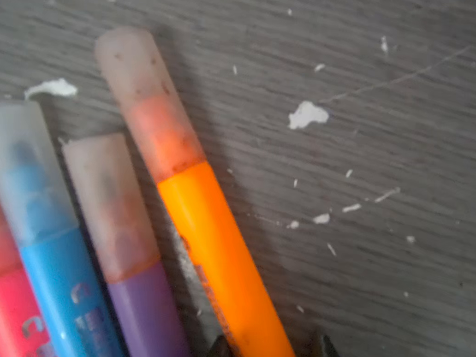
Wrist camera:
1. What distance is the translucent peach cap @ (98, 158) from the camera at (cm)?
about 8.1 cm
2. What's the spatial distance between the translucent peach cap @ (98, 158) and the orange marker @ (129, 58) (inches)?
about 1.0 in
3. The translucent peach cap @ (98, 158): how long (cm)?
about 3.5 cm
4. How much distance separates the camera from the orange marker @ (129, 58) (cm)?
about 8.0 cm
